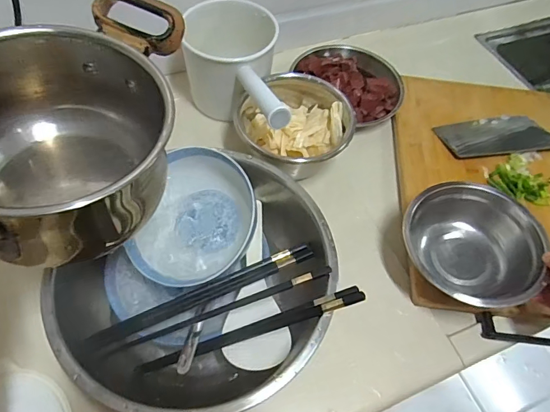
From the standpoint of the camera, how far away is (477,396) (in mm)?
1247

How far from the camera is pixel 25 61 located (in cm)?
33.2

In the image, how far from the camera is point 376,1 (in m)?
0.740

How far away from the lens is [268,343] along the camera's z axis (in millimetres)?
418

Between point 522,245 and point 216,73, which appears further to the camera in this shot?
point 216,73

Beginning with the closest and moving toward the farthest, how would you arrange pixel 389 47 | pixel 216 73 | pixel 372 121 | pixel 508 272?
1. pixel 508 272
2. pixel 216 73
3. pixel 372 121
4. pixel 389 47

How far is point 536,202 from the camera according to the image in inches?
22.23

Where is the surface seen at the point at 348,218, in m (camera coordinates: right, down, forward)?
(0.101, 0.016, 0.574)

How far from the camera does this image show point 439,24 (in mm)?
799

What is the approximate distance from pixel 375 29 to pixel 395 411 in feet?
3.303

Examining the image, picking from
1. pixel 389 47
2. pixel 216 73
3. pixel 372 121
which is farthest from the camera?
pixel 389 47

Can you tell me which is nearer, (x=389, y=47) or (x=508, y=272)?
(x=508, y=272)

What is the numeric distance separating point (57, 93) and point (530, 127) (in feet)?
2.079

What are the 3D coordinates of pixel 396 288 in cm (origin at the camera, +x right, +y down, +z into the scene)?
(14.5, 9.7, 50.4)

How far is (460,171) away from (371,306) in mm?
236

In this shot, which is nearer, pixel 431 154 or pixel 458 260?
pixel 458 260

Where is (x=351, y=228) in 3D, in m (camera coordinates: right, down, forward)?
(0.103, 0.030, 0.565)

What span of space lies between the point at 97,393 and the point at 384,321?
0.308 m

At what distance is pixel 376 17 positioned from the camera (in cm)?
76.5

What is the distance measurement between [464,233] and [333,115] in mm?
222

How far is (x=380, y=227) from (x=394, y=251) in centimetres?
3.9

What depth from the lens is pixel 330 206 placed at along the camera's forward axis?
0.591 meters

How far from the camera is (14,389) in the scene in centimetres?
41.7
